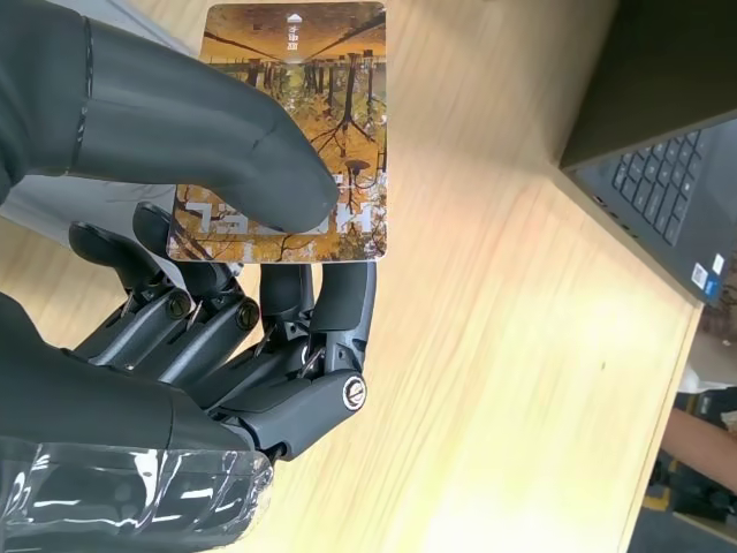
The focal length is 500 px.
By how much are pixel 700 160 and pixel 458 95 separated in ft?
0.919

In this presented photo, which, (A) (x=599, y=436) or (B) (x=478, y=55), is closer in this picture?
(B) (x=478, y=55)

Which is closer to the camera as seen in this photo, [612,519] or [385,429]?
[385,429]

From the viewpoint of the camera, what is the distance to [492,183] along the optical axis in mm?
356

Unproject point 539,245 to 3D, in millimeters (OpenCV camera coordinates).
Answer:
(129, -23, 390)

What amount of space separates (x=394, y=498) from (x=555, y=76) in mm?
325

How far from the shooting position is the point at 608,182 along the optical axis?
0.400m

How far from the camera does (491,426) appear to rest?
376mm

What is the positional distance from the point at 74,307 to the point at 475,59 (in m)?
0.287

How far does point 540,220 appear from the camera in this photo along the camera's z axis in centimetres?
38.7

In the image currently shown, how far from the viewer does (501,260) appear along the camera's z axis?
1.207 ft

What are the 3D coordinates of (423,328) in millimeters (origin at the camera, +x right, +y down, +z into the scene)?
(35, 35, 332)

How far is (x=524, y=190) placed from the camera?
0.375m

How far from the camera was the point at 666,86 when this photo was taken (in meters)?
0.330

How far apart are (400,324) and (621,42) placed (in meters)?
0.278

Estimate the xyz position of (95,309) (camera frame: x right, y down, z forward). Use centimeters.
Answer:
(-13.1, 1.6, 22.5)

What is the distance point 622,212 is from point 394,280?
0.719 feet

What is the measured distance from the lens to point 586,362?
43.7 cm

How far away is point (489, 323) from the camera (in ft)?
1.202

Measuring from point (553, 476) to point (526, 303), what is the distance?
6.10 inches
